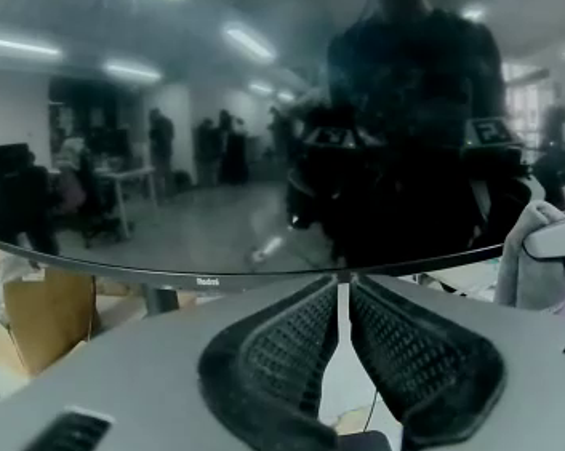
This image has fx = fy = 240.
How far apart, point to point, are the surface at (x=428, y=21) and the surface at (x=493, y=95)?
0.088 meters
How far apart, point to point, are the surface at (x=199, y=242) and the surface at (x=146, y=24)?
0.226 meters
How far apart, point to point, are the surface at (x=122, y=226) and the surface at (x=288, y=123)?
0.212 meters
Quick sanity check: the surface at (x=288, y=123) more than 0.38 meters out from the camera?
no
